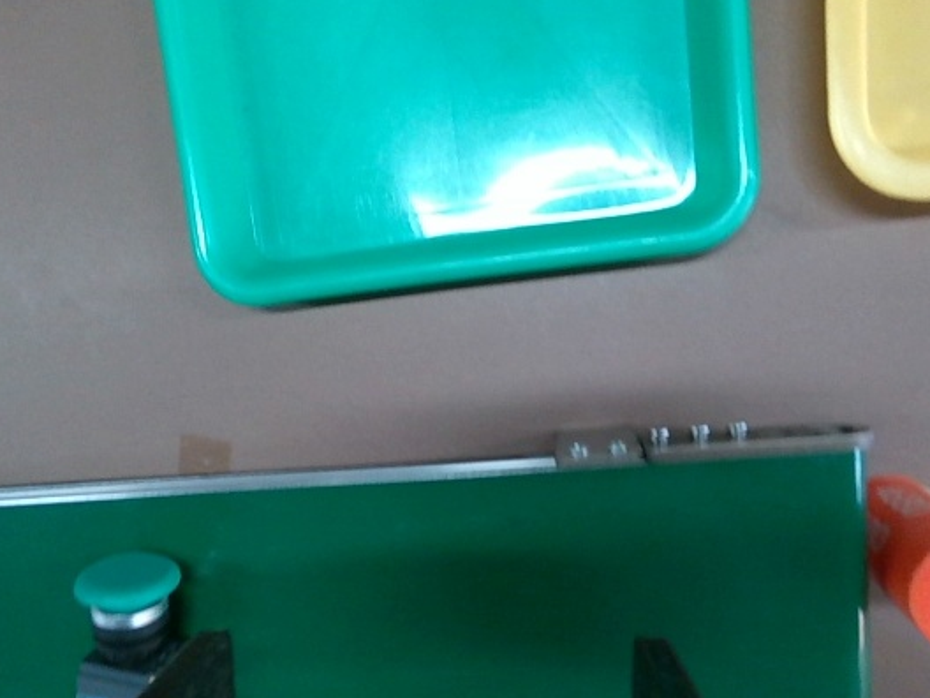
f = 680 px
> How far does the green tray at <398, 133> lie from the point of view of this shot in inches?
12.5 inches.
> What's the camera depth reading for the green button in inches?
11.0 inches.
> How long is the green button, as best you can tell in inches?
1.7 inches.
